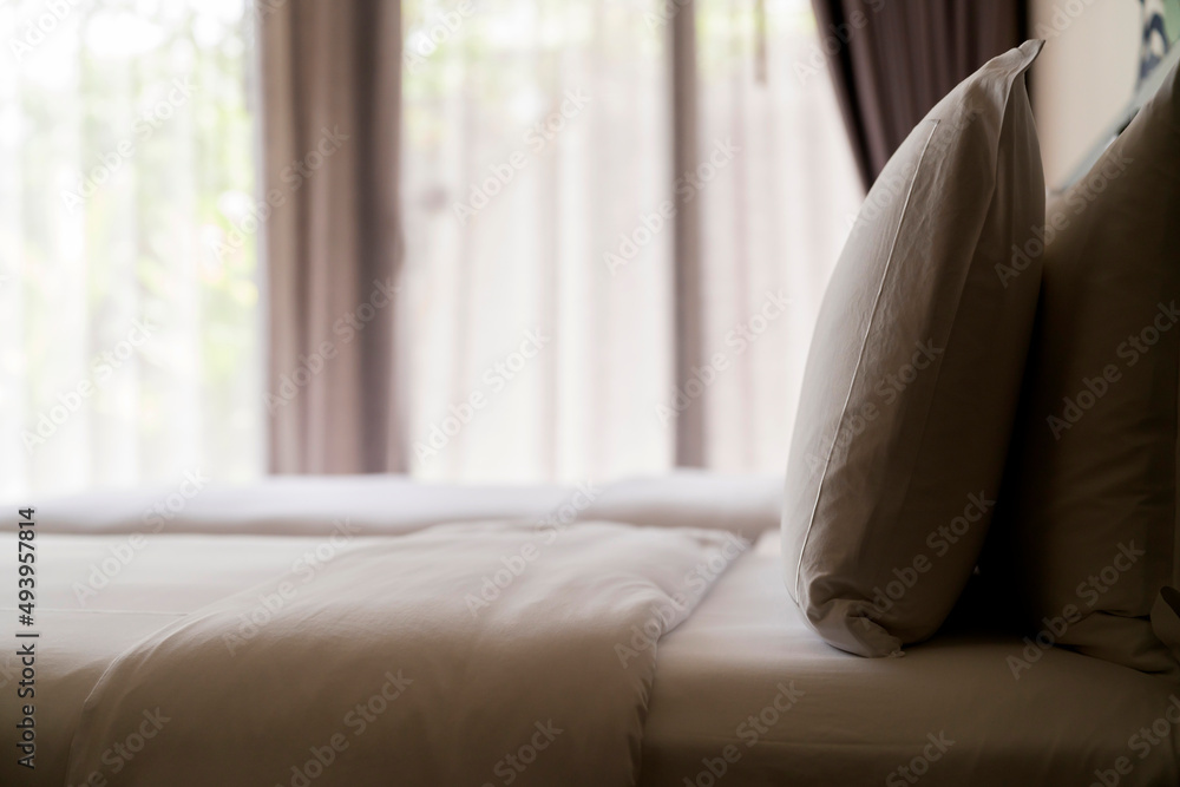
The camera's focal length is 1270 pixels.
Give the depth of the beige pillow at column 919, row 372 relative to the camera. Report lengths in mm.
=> 938 mm
